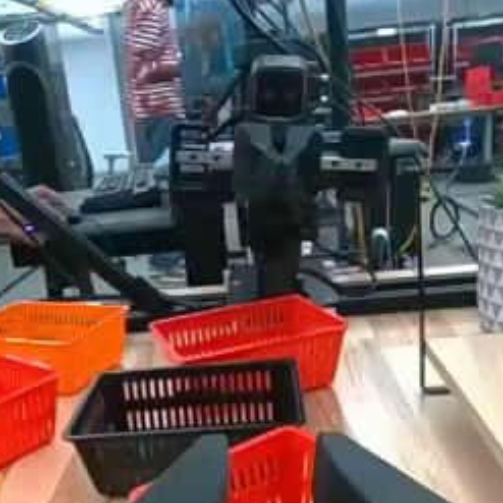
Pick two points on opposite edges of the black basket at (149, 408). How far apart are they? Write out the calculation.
Actual size: about 17.2 cm
Edge pixels: (77, 449), (294, 362)
Size in the image = sqrt((294 - 77)^2 + (449 - 362)^2) = 234 px
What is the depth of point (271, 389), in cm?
52.4
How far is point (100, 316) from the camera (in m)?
0.720
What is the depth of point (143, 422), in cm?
55.1
